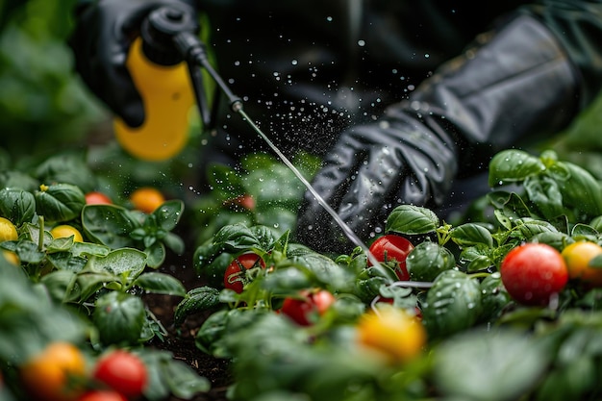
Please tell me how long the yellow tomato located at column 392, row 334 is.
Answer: I'd put the yellow tomato located at column 392, row 334 at 1.6 in.
